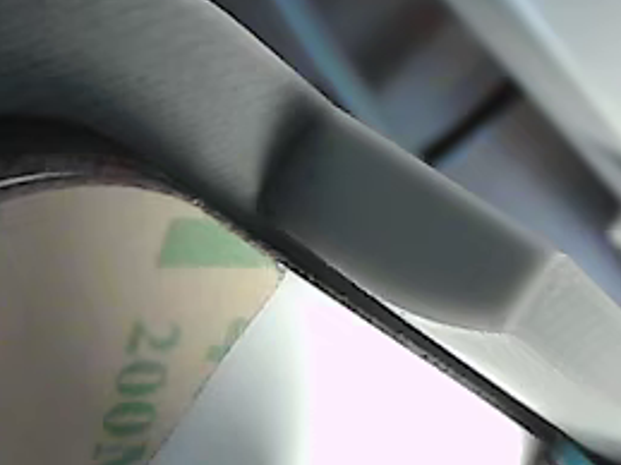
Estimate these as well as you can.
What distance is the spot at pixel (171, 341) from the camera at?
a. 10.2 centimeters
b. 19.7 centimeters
a
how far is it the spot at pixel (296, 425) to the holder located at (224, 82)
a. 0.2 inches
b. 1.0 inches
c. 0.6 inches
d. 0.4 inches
b
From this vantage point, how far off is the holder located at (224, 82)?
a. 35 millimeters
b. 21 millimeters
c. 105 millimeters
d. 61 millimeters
c
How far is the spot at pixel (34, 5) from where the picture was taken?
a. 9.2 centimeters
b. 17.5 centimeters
a
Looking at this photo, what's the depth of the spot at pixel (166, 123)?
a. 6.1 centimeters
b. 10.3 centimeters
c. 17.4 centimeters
b
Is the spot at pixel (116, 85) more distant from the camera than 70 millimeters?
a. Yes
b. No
a
